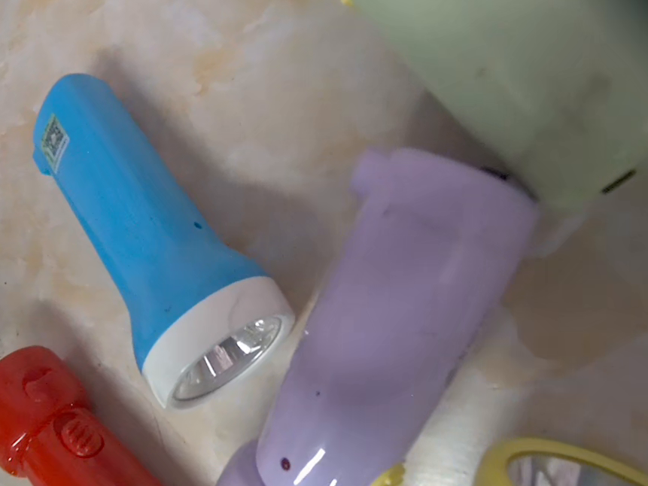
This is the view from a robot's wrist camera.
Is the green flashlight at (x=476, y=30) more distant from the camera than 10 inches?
no

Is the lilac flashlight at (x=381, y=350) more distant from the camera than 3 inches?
yes

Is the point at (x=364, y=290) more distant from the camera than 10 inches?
no

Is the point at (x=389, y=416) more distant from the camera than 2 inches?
yes

